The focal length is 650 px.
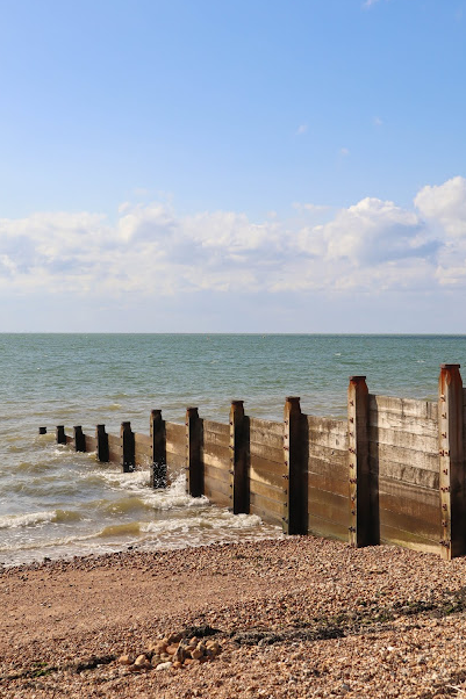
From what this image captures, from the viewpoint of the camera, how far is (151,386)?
46656mm

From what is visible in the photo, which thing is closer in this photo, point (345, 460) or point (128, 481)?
point (345, 460)

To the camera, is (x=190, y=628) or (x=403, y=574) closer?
(x=190, y=628)

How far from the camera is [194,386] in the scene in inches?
1833

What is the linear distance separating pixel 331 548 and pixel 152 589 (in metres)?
2.92

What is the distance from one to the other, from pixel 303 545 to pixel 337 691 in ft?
20.2

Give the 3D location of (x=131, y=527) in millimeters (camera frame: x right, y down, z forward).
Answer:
(-2120, 3747, 13601)

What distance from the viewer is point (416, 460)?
9.33m

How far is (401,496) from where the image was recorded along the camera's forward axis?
962cm

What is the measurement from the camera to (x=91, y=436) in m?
23.2

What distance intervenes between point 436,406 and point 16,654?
20.0 ft

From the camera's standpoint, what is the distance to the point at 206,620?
24.4 ft

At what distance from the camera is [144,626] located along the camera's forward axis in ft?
24.8

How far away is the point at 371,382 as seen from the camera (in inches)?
1902

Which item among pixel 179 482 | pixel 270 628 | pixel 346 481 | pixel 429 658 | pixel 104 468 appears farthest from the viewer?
pixel 104 468

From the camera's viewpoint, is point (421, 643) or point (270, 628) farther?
point (270, 628)

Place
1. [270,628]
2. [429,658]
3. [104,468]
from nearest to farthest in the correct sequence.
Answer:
[429,658] → [270,628] → [104,468]

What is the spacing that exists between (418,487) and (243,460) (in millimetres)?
4703

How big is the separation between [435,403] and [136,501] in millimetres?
8774

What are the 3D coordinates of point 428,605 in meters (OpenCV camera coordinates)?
(2.10, 2.76, 6.95)

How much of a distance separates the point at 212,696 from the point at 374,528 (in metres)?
5.59

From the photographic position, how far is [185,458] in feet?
51.7

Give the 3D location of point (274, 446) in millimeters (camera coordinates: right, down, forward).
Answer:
(795, 1847, 12296)
